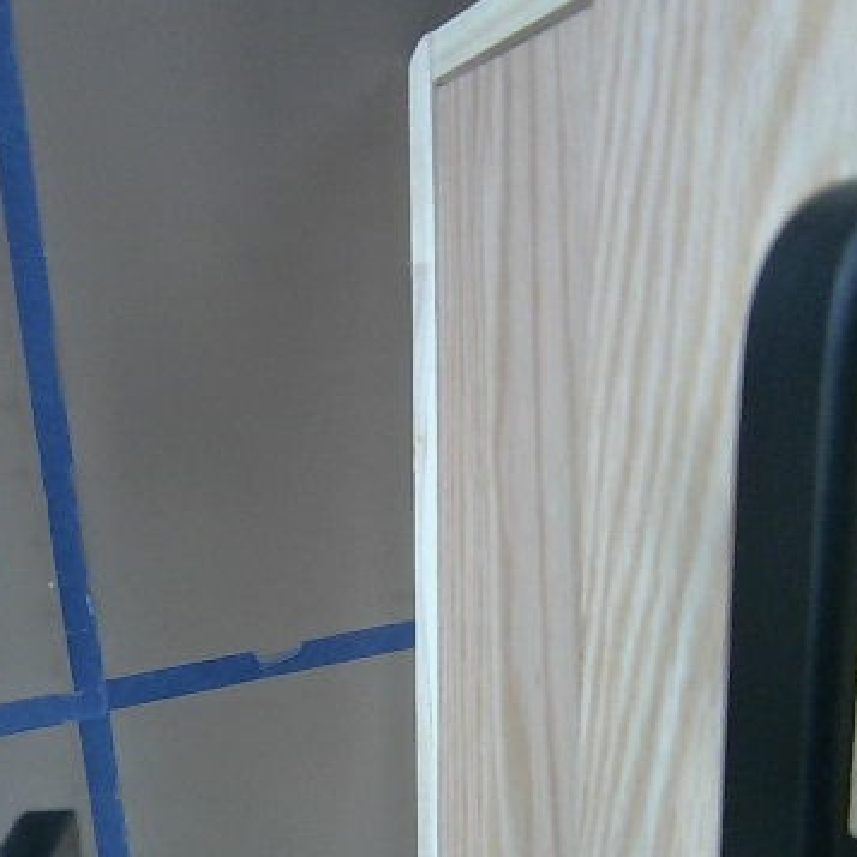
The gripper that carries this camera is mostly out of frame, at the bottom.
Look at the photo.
If you want to line up with the bar seen at column 783, row 716, is it a left or a right move?
That's right.
In the wrist cam, what up/down offset separates the end effector's pointing axis from the bar seen at column 783, row 716 (cm)?
Offset is 2.8 cm up.
Work out how far the bar seen at column 783, row 716 is from the camera's viewpoint. (in cm)
I'd estimate 12.5 cm.
